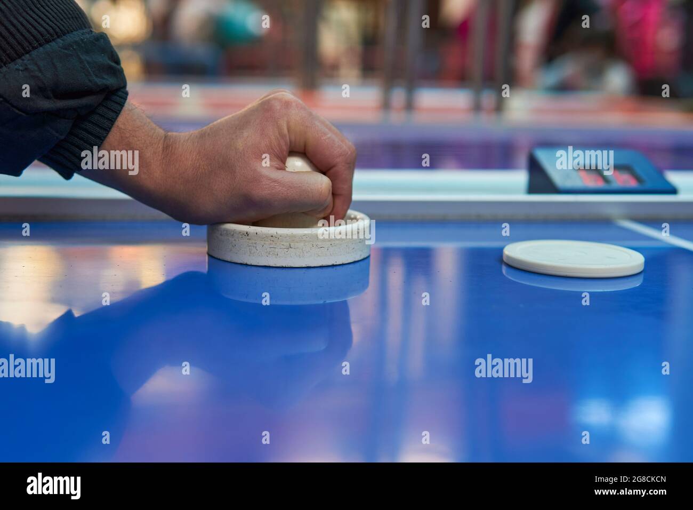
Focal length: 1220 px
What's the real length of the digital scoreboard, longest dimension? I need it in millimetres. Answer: about 140 millimeters
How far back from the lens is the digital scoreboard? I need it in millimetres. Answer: about 1162 millimeters
